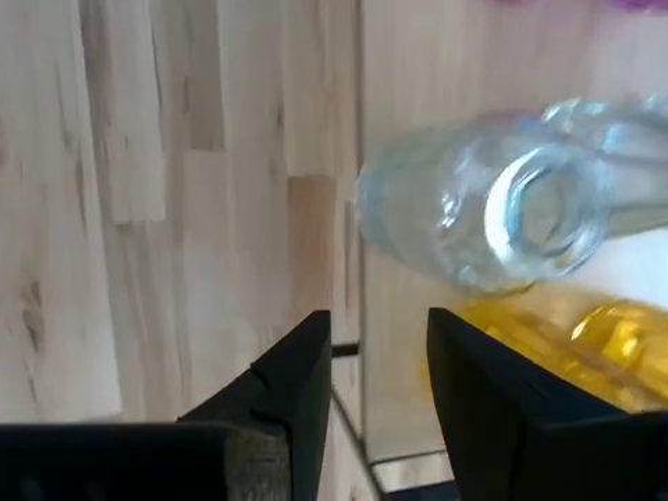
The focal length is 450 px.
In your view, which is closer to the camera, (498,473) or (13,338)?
(498,473)

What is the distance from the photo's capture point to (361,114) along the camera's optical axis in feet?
0.663

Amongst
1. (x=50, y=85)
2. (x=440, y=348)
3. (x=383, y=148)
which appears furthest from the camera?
(x=50, y=85)

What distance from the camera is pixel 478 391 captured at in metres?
0.075

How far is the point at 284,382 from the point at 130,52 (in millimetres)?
309

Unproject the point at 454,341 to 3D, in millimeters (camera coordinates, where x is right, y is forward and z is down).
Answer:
(23, 85, 17)

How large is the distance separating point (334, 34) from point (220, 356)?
0.258 meters

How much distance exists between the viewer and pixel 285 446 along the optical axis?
5.3 cm

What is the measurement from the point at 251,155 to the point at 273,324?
131mm

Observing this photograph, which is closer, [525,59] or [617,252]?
[525,59]

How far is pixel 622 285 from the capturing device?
247 millimetres

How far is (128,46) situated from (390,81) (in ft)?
0.662

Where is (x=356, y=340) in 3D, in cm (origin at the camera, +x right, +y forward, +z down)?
(1.9, 37.5, 7.4)

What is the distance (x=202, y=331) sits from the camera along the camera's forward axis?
13.56 inches

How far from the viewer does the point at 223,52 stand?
31.7cm

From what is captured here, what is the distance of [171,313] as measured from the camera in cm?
33.7

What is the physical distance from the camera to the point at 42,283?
0.314 metres
